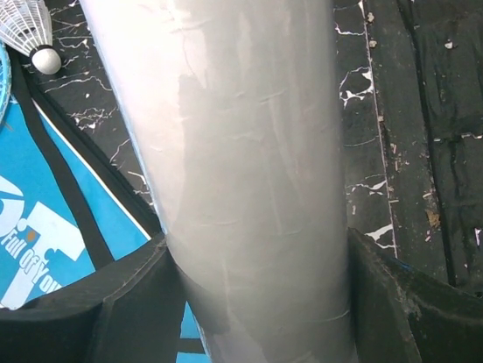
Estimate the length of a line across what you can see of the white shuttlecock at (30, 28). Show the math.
True size ~ 5.5 cm
Opposite edges: (13, 48), (47, 10)
Size in the image = sqrt((47 - 13)**2 + (48 - 10)**2) = 51 px
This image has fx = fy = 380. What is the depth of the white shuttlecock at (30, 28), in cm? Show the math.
Depth = focal length * true size / size in the image = 380 * 5.5 / 51 = 41.0 cm
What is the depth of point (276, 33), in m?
0.076
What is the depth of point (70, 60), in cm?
41.7
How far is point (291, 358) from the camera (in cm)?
11.1
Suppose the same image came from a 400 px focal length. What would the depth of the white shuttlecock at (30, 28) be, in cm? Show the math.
Depth = focal length * true size / size in the image = 400 * 5.5 / 51 = 43.1 cm
